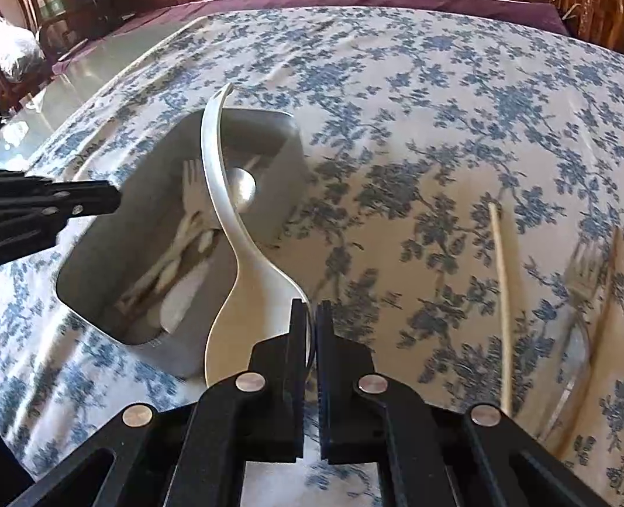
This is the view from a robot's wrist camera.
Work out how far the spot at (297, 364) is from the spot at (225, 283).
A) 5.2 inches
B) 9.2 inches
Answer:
A
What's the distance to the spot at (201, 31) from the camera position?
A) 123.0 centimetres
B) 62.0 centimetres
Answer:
B
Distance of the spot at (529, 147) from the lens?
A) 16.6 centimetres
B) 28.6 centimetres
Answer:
B
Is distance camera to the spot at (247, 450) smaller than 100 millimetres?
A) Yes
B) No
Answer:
A
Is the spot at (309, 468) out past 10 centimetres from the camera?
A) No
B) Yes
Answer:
B
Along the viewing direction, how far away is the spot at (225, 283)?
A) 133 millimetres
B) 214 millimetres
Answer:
B
